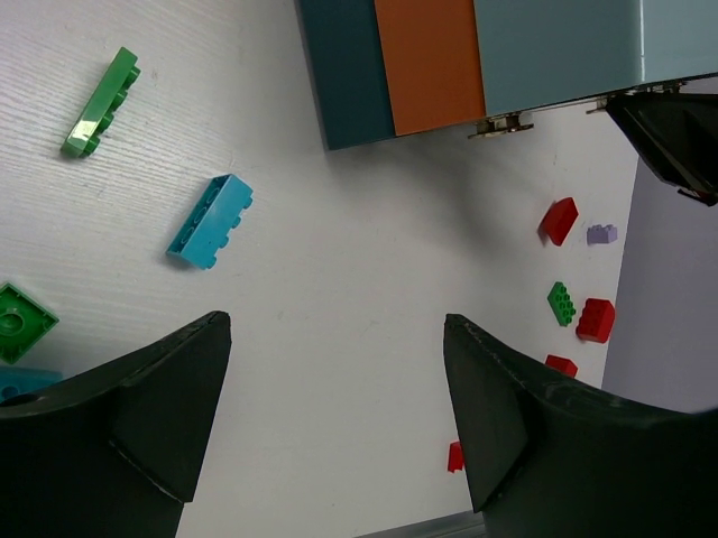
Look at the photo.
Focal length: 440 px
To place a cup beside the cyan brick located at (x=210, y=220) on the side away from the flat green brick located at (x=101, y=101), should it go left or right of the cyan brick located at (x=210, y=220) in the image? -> right
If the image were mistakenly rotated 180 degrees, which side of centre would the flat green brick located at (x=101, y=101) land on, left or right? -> right
